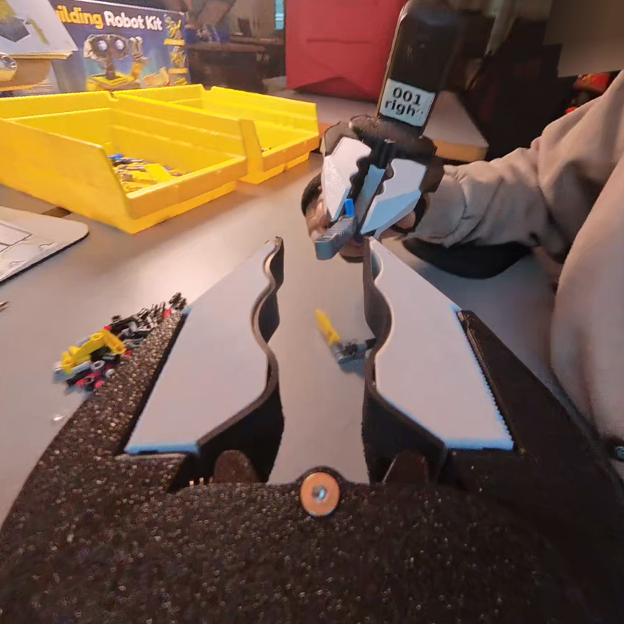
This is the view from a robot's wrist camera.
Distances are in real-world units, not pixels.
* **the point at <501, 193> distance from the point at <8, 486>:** 0.452 meters
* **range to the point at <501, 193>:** 0.350 meters
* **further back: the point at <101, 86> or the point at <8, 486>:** the point at <101, 86>
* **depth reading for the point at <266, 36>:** 4.151 meters
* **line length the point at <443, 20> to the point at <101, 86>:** 0.593 meters
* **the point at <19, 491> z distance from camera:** 0.196 meters
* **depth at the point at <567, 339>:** 0.245 meters
